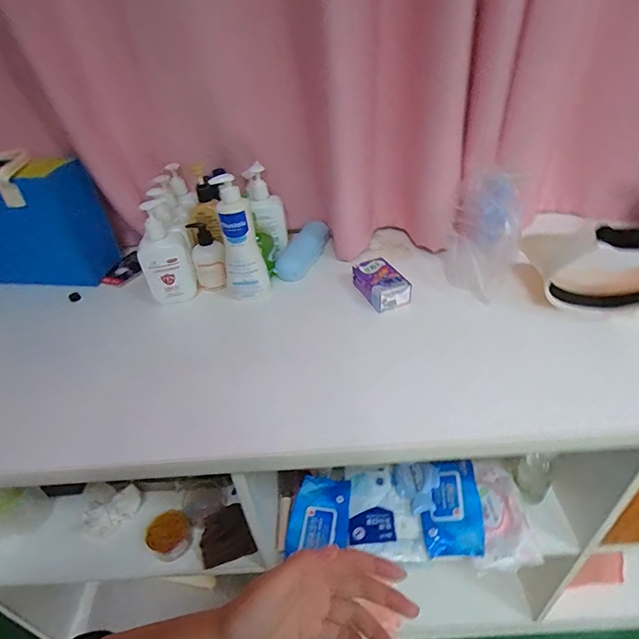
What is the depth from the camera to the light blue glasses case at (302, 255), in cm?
93.4
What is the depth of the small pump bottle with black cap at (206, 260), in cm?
84.4
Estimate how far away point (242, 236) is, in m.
0.748
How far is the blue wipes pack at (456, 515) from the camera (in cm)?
88.0
